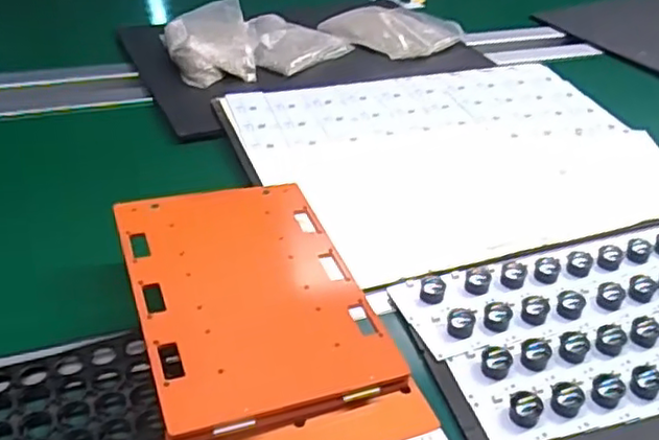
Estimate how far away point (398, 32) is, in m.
1.018
